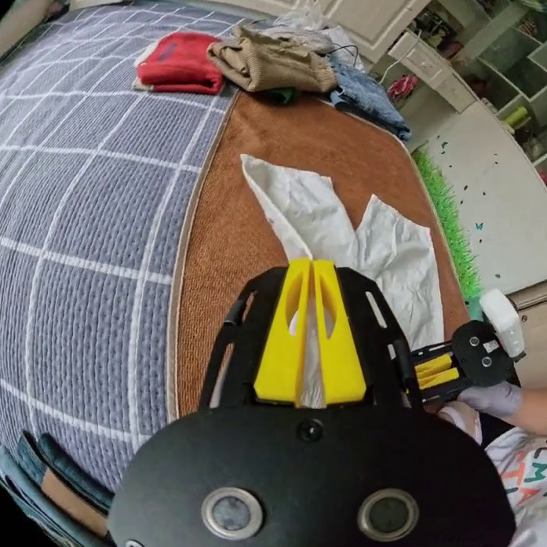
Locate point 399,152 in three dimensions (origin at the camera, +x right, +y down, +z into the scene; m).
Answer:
(0.638, -0.634, 0.914)

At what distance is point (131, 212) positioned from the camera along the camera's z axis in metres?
0.415

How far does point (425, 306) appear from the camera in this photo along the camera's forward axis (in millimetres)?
553

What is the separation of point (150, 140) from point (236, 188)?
292 millimetres

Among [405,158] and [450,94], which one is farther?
[450,94]

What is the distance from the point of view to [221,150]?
1.819 ft

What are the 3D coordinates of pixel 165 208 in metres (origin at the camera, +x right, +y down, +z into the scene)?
(-0.239, -0.136, 0.445)

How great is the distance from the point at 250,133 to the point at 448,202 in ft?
7.604

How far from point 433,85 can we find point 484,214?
1374 millimetres

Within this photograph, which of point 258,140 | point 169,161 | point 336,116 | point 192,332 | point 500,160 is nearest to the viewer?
point 192,332

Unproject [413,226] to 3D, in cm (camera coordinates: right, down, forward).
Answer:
(50.5, -17.0, 68.1)

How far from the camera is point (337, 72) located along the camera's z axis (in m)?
0.837

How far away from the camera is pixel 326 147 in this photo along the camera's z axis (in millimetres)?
711

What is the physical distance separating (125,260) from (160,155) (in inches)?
11.40

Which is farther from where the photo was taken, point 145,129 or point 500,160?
point 500,160

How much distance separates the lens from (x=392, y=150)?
2.918 ft

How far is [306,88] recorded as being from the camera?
2.456 feet

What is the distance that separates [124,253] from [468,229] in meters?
2.544

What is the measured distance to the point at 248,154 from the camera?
57.7cm

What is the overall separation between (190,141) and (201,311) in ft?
1.508

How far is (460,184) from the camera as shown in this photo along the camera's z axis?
165.0 cm

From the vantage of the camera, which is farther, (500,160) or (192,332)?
(500,160)

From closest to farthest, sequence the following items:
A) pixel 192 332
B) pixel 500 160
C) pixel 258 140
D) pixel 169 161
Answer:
pixel 192 332 < pixel 169 161 < pixel 258 140 < pixel 500 160
